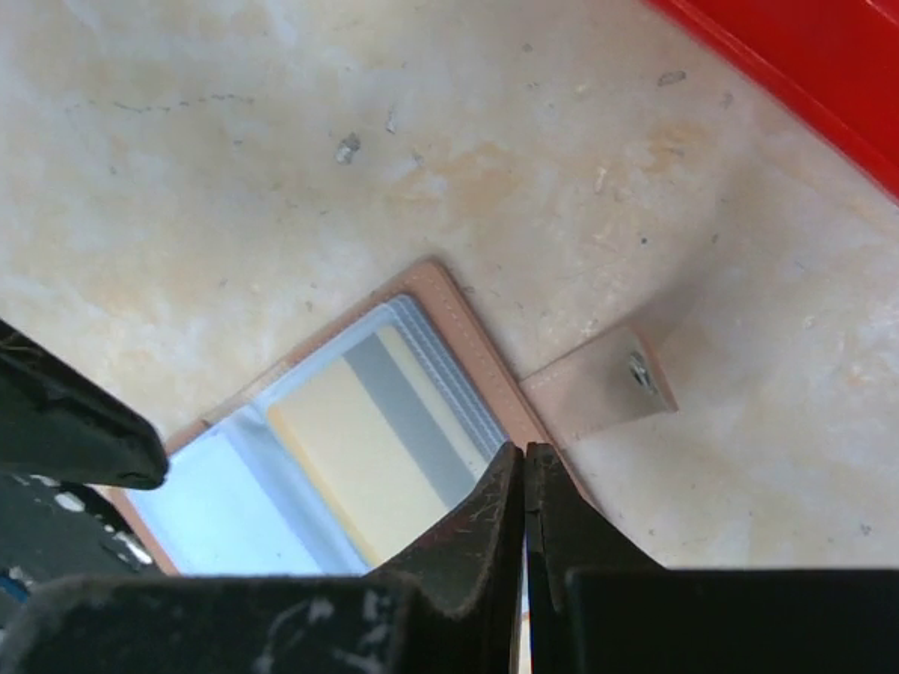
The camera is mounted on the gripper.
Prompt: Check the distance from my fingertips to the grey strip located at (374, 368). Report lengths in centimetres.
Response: 5.6 centimetres

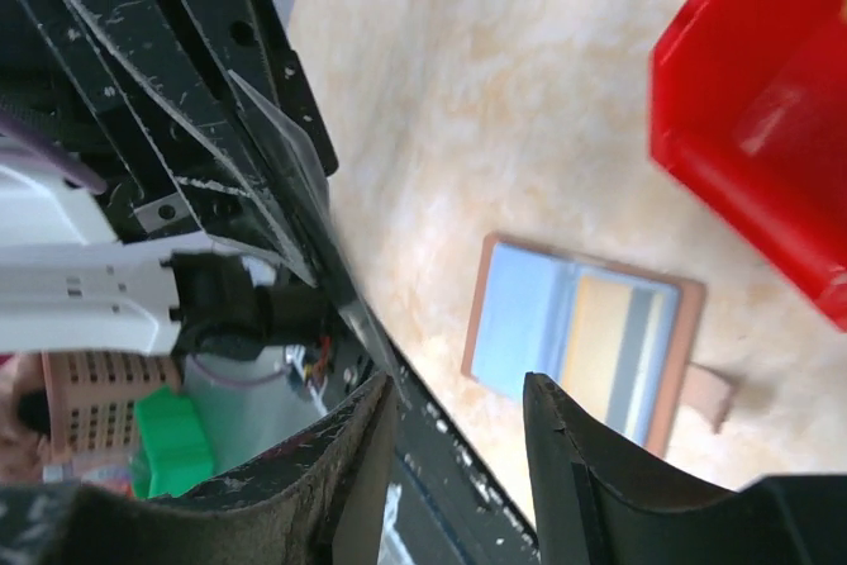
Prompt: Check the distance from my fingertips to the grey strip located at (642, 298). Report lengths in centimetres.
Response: 17.5 centimetres

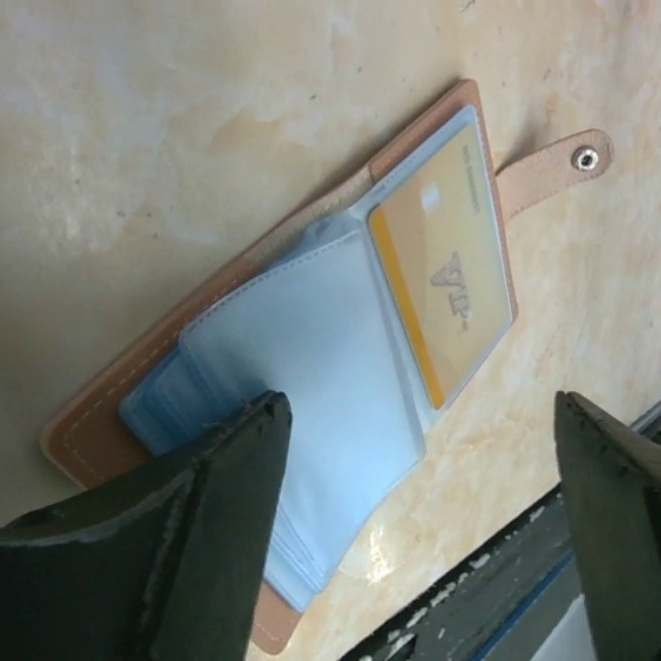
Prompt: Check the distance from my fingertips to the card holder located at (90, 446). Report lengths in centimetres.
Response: 7.3 centimetres

